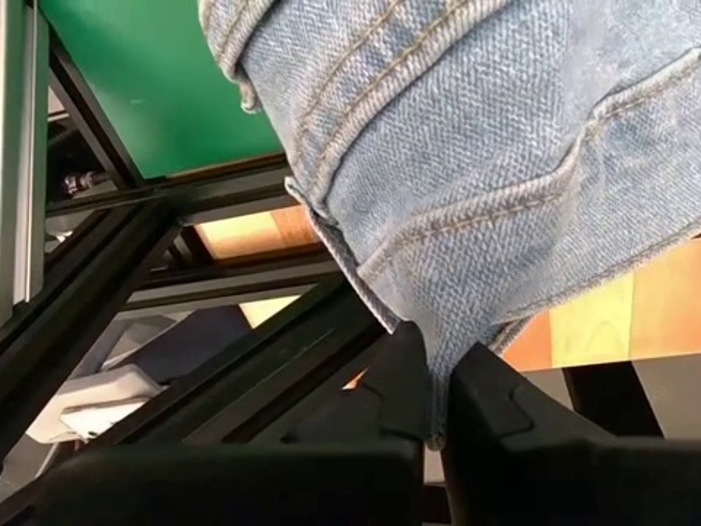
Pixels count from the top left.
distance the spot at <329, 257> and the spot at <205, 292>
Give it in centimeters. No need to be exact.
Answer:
8 cm
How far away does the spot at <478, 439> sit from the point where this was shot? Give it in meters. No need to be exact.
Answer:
0.07 m
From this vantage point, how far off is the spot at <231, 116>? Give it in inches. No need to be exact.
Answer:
9 in
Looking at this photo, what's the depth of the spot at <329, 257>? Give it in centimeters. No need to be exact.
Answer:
27 cm
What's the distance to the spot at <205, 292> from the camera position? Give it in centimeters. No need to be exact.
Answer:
29 cm
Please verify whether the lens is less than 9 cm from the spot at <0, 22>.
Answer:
no
